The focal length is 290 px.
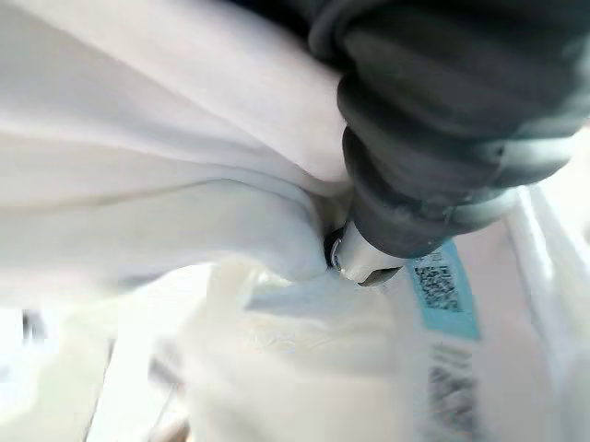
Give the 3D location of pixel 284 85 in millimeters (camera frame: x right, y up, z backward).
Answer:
(-6, 39, -75)

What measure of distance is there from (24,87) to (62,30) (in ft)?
0.057

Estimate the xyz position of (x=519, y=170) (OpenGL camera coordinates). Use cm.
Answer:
(4.5, 1.4, -6.2)

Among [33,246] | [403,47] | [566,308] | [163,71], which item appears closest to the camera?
[403,47]

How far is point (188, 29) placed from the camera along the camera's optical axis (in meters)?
0.064

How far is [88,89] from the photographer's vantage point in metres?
0.075

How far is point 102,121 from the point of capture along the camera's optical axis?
3.11 inches

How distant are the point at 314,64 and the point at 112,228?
0.273ft

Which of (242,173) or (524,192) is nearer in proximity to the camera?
(242,173)

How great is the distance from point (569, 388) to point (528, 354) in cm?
1.8

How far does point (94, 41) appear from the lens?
6.7 cm

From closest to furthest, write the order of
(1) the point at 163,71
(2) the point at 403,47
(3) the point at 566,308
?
(2) the point at 403,47 → (1) the point at 163,71 → (3) the point at 566,308

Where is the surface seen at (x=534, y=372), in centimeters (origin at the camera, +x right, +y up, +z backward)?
(10.3, -6.2, -13.3)

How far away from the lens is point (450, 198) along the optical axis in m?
0.073

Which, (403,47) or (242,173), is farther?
(242,173)

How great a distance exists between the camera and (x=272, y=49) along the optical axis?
69mm

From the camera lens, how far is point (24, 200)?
0.299 feet

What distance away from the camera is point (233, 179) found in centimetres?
8.7

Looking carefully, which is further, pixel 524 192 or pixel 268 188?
pixel 524 192

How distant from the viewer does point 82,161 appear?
3.53 inches

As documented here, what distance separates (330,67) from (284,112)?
0.017m

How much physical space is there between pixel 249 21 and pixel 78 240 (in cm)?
8.7

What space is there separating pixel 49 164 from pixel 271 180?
69 millimetres
